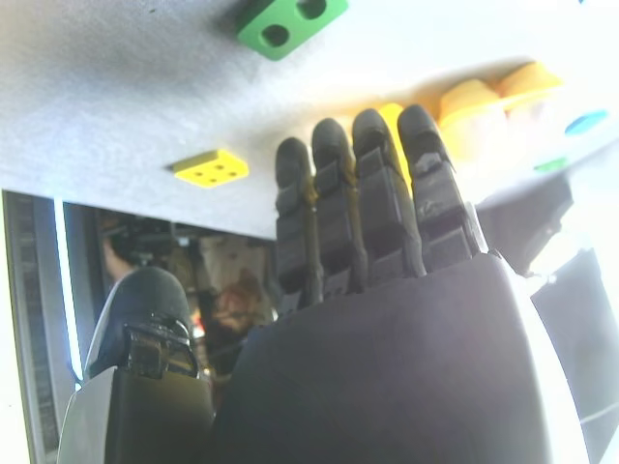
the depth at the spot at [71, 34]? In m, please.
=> approx. 0.114 meters
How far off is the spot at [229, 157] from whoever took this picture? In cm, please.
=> approx. 22.8 centimeters
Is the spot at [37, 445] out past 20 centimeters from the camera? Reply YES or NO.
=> YES
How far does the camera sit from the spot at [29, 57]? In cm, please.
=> approx. 11.8 centimeters
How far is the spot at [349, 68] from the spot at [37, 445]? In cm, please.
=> approx. 45.8 centimeters
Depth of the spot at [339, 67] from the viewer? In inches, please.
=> approx. 6.7 inches
